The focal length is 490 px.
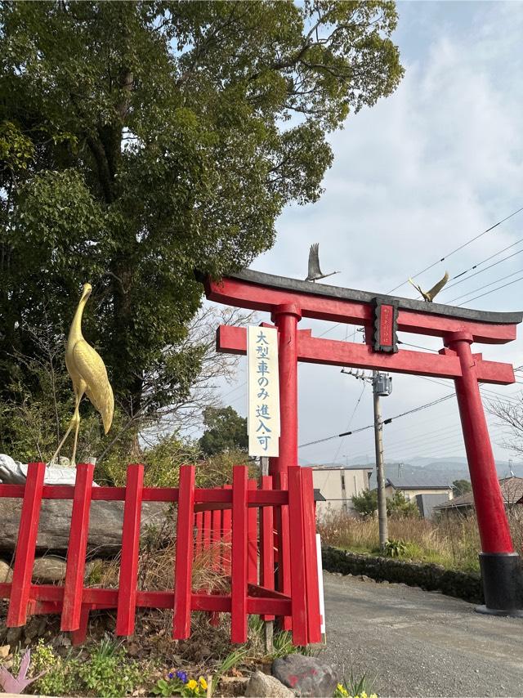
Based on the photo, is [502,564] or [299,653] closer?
[299,653]

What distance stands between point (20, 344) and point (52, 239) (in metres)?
2.53

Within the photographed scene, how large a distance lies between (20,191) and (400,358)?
5.76 metres

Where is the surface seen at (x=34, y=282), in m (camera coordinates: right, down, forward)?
(-3.53, -1.04, 7.59)

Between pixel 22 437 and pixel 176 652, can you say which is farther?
pixel 22 437

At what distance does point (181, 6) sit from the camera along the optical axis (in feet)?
27.8

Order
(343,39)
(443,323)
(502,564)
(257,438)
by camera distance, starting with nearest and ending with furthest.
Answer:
(257,438) → (502,564) → (443,323) → (343,39)

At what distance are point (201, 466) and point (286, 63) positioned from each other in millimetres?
8610

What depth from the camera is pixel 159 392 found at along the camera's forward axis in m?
8.90

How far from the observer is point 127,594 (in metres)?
2.83

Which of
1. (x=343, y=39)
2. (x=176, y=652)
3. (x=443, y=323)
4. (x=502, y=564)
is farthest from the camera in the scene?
(x=343, y=39)

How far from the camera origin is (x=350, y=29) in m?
10.2

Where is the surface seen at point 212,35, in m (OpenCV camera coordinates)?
(-0.90, -5.72, 8.91)

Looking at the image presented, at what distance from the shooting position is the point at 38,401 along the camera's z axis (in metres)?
7.23

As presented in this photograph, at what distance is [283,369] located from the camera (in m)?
6.13

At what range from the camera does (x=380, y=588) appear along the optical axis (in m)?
9.67

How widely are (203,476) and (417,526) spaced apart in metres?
9.23

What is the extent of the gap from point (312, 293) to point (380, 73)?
22.6 feet

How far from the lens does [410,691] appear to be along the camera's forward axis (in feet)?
11.4

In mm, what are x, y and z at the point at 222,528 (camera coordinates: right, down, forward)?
(-323, 1492, 4059)

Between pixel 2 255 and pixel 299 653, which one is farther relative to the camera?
pixel 2 255

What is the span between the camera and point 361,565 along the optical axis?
38.7 feet

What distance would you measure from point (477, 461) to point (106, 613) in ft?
18.8
